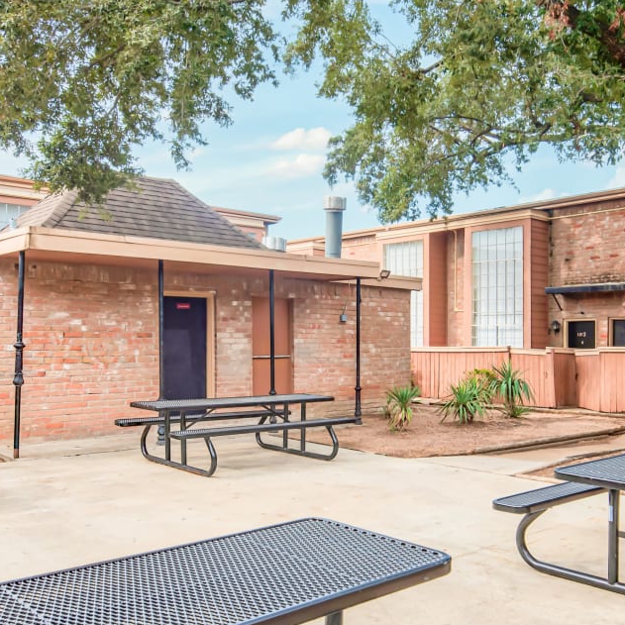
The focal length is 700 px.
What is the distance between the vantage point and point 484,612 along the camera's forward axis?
11.0ft

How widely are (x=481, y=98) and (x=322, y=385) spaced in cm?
592

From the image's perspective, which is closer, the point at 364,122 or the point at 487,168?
the point at 364,122

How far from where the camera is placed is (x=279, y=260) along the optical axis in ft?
33.8

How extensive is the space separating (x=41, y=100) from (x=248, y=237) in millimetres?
4314

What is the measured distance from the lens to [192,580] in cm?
202

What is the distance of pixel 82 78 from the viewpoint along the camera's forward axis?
395 inches

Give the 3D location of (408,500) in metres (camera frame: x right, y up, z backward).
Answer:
(0.81, -1.59, -5.82)

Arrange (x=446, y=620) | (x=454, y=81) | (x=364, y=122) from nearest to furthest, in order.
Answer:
(x=446, y=620)
(x=454, y=81)
(x=364, y=122)

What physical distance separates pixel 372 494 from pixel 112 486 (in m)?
2.37

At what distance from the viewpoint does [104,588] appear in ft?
6.35

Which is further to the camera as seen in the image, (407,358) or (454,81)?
(407,358)

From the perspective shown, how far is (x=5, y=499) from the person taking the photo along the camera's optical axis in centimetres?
568

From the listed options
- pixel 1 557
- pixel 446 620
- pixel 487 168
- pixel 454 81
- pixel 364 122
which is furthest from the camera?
pixel 487 168

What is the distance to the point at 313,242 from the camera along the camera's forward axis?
77.1ft

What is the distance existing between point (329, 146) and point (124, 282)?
300 inches

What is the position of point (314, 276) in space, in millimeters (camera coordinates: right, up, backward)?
(25, 581, -11752)

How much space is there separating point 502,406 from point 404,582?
1174cm

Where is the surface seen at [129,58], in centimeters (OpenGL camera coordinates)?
(-227, 312, -879)

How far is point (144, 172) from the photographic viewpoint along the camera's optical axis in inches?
441

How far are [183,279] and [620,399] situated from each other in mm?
8861

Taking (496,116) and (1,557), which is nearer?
(1,557)

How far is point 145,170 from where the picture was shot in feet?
37.0
